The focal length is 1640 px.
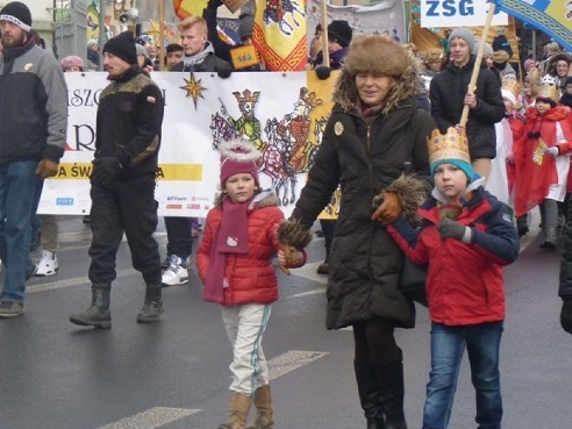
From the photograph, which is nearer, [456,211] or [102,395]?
[456,211]

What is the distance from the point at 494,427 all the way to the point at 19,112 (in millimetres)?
5102

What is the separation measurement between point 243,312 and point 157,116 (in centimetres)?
345

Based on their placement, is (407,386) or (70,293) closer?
(407,386)

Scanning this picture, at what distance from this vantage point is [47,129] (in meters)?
11.0

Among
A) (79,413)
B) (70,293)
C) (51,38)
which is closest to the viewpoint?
(79,413)

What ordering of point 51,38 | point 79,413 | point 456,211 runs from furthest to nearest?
point 51,38
point 79,413
point 456,211

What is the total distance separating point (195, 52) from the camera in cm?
1311

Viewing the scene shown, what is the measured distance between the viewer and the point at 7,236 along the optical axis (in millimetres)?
11095

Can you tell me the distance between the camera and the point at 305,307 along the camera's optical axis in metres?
11.4

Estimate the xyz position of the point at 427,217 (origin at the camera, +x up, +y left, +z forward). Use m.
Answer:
(-0.01, -0.57, 6.71)

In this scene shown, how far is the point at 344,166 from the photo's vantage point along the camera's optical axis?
23.1 ft

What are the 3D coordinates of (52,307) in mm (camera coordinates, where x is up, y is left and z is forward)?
(-649, 1625, 11405)

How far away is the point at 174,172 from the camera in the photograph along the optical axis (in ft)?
46.4

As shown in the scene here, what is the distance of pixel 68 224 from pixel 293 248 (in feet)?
36.8

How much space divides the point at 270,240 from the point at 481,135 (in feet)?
23.1

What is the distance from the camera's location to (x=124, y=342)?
32.6 feet

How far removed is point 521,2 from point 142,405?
9.92ft

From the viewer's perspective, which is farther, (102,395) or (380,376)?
(102,395)

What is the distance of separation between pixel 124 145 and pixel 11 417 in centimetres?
317

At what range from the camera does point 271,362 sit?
9.23 m

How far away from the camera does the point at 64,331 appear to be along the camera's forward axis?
408 inches

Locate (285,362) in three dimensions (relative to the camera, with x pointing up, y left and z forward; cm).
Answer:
(-83, 0, 923)
